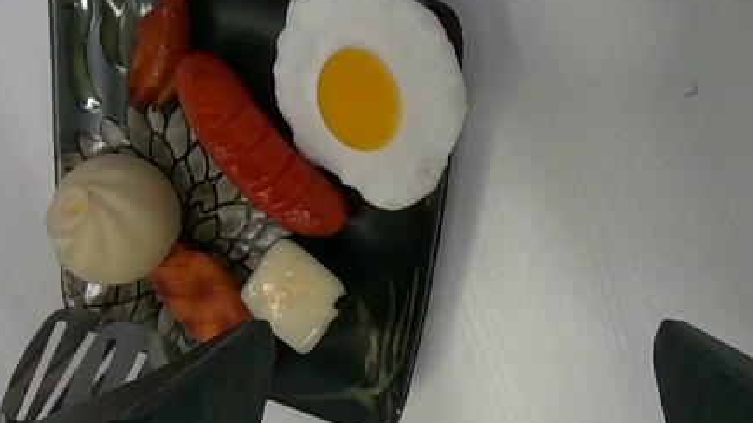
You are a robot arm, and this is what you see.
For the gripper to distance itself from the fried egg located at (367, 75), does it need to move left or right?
right
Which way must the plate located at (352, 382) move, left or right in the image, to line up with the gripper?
right
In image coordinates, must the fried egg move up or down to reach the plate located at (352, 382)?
down
